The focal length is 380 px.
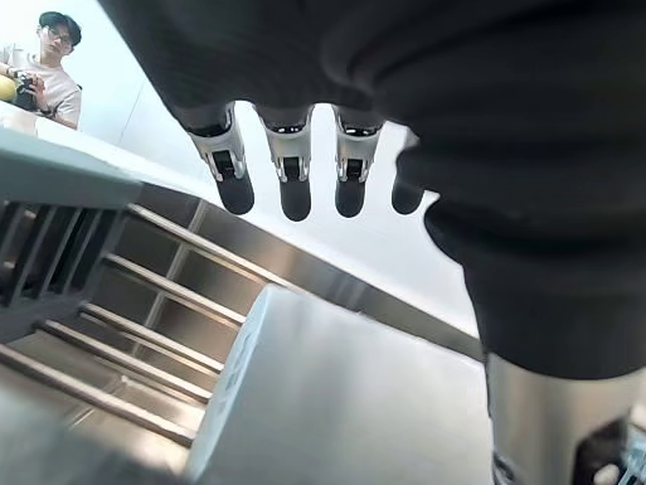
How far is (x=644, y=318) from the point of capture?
0.055m

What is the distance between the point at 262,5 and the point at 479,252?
5.3cm

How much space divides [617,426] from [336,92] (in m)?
0.086

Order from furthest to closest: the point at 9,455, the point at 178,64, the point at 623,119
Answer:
the point at 9,455 → the point at 178,64 → the point at 623,119

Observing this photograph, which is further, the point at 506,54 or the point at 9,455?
the point at 9,455

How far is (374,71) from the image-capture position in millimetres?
64

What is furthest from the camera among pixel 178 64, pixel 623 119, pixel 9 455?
pixel 9 455

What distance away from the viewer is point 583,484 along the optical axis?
0.237 ft

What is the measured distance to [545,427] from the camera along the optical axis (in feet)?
0.213

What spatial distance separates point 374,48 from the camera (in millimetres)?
62

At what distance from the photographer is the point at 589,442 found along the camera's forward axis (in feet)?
0.216

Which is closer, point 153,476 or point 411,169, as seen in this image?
point 411,169

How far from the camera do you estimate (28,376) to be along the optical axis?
16.0cm

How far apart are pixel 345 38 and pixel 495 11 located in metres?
0.024

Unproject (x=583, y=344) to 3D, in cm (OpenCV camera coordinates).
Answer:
(4.0, 1.6, 5.4)

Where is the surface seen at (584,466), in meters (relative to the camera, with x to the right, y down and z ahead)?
(0.051, 0.044, 0.069)

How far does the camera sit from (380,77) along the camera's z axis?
0.064 m

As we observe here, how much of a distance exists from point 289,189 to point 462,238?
0.120 meters

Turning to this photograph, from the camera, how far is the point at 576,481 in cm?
7.2

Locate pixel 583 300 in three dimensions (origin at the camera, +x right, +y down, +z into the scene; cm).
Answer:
(3.7, 0.8, 5.1)

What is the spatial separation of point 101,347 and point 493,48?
0.221m
